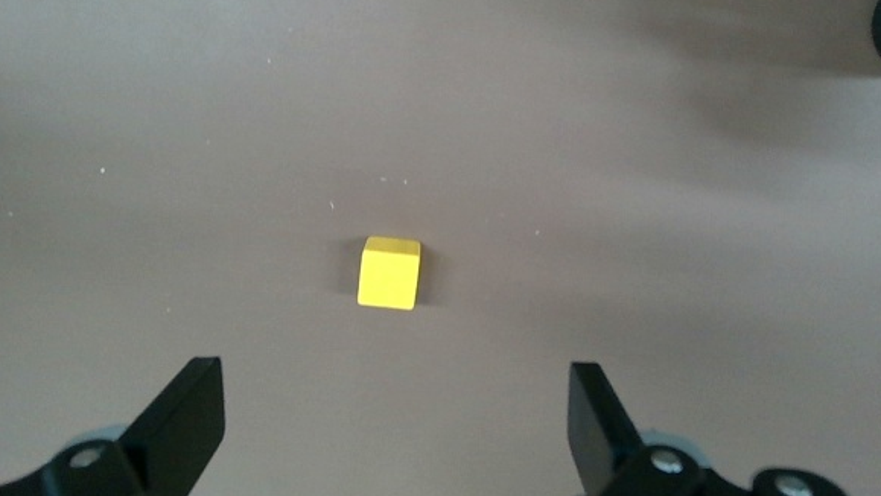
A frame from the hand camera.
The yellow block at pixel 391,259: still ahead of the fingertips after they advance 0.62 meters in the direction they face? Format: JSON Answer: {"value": false}
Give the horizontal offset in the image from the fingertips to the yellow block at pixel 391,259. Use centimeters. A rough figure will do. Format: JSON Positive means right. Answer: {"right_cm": -3}
